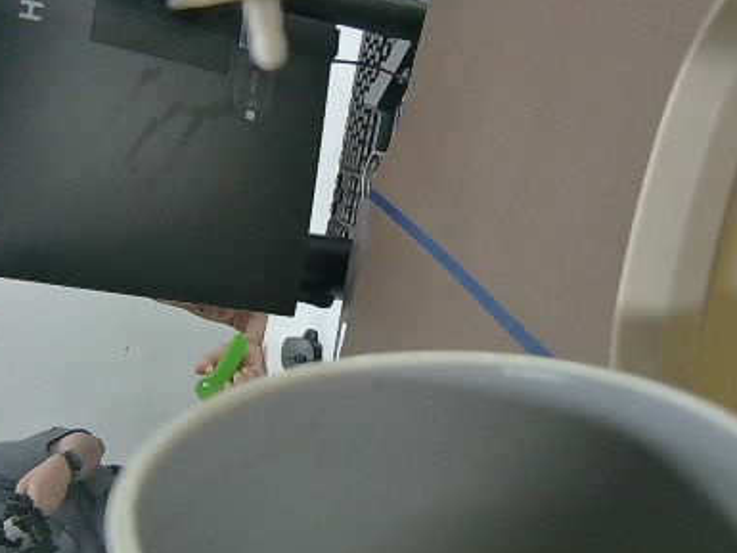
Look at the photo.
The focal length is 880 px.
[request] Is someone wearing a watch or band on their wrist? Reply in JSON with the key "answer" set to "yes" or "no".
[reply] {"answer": "yes"}
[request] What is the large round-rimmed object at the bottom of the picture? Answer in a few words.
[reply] A pale cup or bowl-like container
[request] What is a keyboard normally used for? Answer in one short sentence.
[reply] It is used for typing text and commands into a computer.
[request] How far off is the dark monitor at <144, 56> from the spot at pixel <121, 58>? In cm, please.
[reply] 2.0 cm
